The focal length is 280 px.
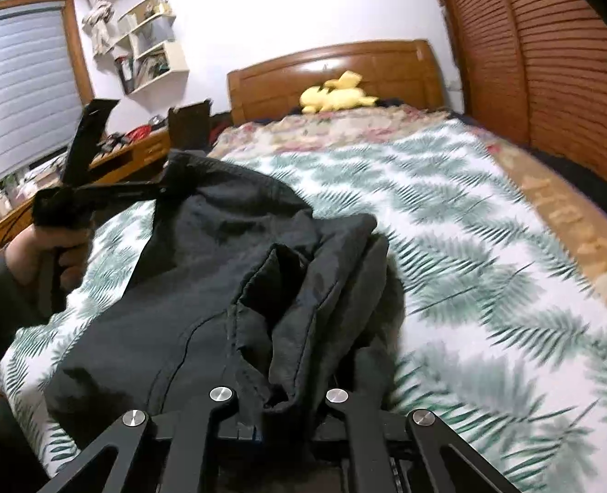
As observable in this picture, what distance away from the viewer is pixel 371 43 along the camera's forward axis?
1509 millimetres

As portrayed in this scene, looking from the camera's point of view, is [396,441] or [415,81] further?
[415,81]

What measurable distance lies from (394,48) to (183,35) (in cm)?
153.4

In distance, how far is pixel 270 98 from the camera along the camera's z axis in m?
1.780

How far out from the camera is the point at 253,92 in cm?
177.8

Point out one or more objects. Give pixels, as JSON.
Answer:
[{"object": "black garment", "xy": [188, 304]}]

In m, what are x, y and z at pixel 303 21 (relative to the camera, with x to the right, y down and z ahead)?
(0.040, -1.546, 1.500)

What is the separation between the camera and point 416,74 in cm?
155.1

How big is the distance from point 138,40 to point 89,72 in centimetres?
49.2

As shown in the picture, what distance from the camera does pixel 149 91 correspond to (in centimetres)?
181.4

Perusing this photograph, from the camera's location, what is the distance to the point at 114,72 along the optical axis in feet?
5.349

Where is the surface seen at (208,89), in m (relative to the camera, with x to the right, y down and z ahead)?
(-0.675, -1.182, 1.800)

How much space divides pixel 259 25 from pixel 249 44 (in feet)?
0.535

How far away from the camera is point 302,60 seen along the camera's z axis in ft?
5.386

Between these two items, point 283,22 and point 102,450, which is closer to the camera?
point 102,450

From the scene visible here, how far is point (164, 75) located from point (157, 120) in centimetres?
38.8

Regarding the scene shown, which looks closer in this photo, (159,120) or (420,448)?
(420,448)

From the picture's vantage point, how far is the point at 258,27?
155.2 cm
